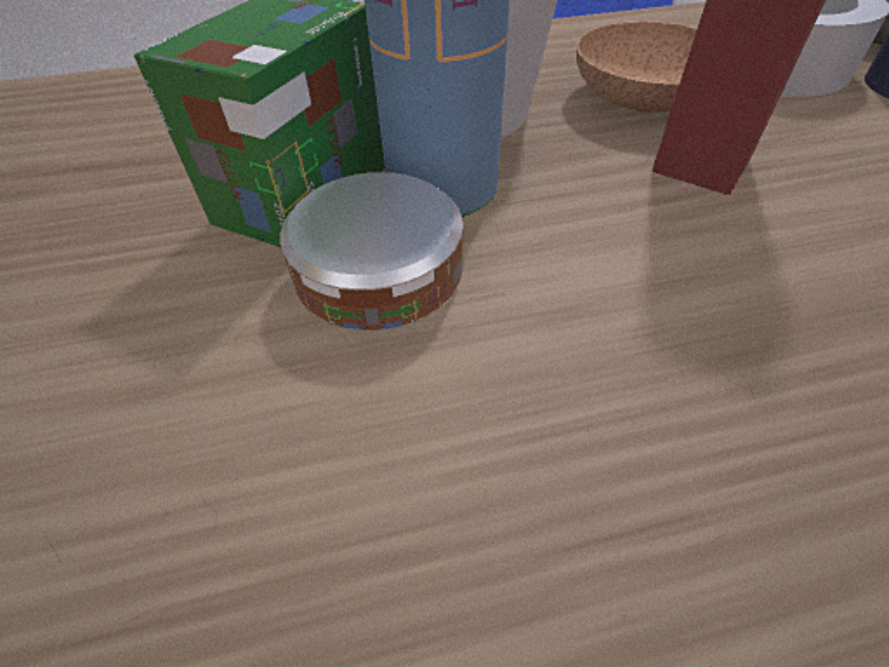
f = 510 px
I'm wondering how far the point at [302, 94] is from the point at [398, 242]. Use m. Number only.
0.085

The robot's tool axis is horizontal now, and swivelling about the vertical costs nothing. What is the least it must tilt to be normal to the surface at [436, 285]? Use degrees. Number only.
0

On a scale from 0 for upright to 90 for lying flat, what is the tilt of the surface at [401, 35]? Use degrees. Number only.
0

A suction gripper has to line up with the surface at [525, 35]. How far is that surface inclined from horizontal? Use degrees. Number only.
81

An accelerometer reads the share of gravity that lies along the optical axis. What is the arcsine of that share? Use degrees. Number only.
49

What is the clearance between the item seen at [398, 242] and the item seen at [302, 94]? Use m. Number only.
0.005

